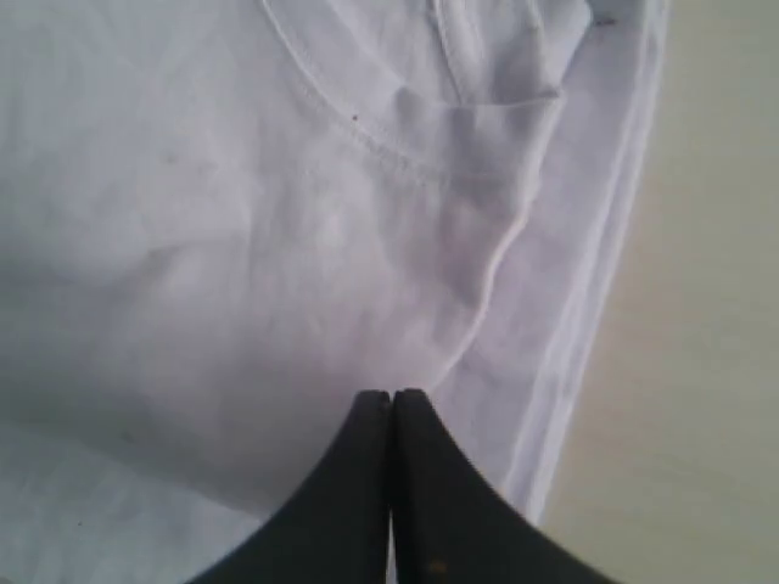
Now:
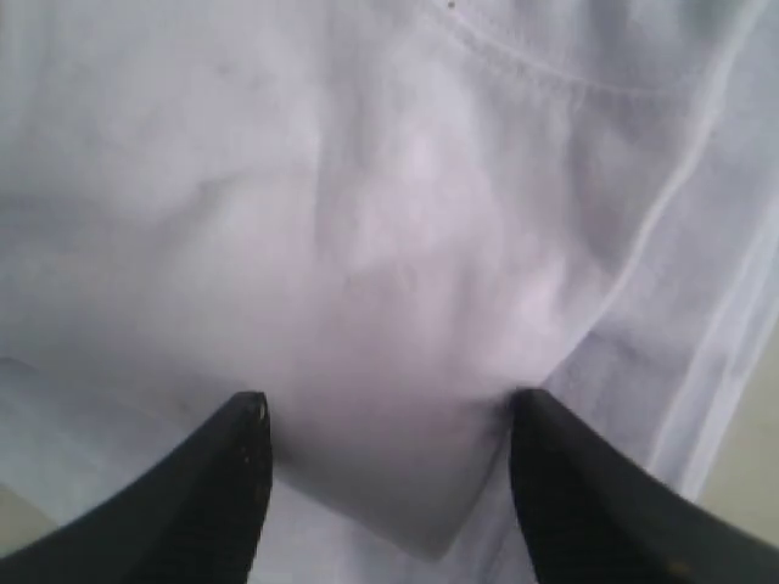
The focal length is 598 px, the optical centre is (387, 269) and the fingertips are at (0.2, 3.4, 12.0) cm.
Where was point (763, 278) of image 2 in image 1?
[578, 322]
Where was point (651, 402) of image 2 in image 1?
[509, 419]
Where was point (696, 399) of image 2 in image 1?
[541, 416]
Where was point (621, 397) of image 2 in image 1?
[488, 417]
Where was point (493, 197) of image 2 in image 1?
[386, 258]
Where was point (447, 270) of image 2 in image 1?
[350, 316]
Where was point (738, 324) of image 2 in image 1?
[564, 355]
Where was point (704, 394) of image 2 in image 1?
[545, 413]
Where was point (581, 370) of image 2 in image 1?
[458, 396]
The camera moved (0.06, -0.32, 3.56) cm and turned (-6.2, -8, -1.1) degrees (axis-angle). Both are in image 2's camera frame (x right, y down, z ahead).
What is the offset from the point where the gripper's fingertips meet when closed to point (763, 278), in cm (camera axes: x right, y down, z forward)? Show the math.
Match in image 1: (578, 322)
Lens distortion: small
With the camera's turn undone = (578, 322) rotated by (6.2, 8, 1.1) degrees = (673, 263)
Disparity in x = 673 − 763 = -90 px
Pixels from centre = 673 − 387 = 286 px
Depth = (focal length × move right − pixels from centre × move ahead) ÷ disparity = (598 × 0.06 − 286 × 3.56) ÷ (-90) = (35.88 − 1018.16) ÷ (-90) = -982.28 ÷ (-90) = 10.9 cm
Right of the camera = (x − centre x) × depth ÷ focal length = (763 − 387) × 10.9 ÷ 598 = 6.9 cm
Down from the camera = (y − centre y) × depth ÷ focal length = (278 − 269) × 10.9 ÷ 598 = 0.2 cm
From the fingertips = (right, down, depth) − fingertips = (6.9, 0.2, 10.9) − (0.2, 3.4, 12.0) = (6.7, -3.2, -1.1) cm
Between the fingers? no
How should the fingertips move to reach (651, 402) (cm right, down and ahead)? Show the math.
Match in image 1: (509, 419)
Lens distortion: small
With the camera's turn undone = (509, 419) rotated by (6.2, 8, 1.1) degrees = (593, 359)
Disparity in x = 593 − 651 = -58 px
Pixels from centre = 593 − 387 = 206 px
Depth = (focal length × move right − pixels from centre × move ahead) ÷ disparity = (598 × 0.06 − 206 × 3.56) ÷ (-58) = (35.88 − 733.36) ÷ (-58) = -697.48 ÷ (-58) = 12.0 cm
Right of the camera = (x − centre x) × depth ÷ focal length = (651 − 387) × 12.0 ÷ 598 = 5.3 cm
Down from the camera = (y − centre y) × depth ÷ focal length = (402 − 269) × 12.0 ÷ 598 = 2.7 cm
From the fingertips = (right, down, depth) − fingertips = (5.3, 2.7, 12.0) − (0.2, 3.4, 12.0) = (5.1, -0.7, 0.0) cm
Between the fingers? no
